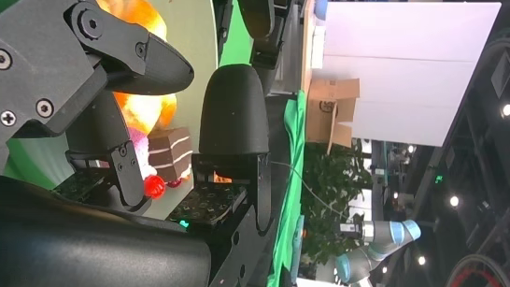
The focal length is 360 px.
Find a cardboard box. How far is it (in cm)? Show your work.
Location: (332, 97)
Edges: (330, 151), (334, 81)
Apparent size = sqrt((334 - 330)^2 + (151 - 81)^2) = 70 px
Physical size: about 51.7 cm
Depth = focal length * physical size / apparent size = 360 * 51.7 / 70 = 265.9 cm
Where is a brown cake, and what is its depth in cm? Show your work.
Location: (170, 147)
Edges: (167, 130), (173, 180)
Apparent size = sqrt((173 - 167)^2 + (180 - 130)^2) = 50 px
Physical size: about 4.1 cm
Depth = focal length * physical size / apparent size = 360 * 4.1 / 50 = 29.5 cm
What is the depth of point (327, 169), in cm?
509.3
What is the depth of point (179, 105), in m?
0.34
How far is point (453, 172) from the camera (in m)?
5.69
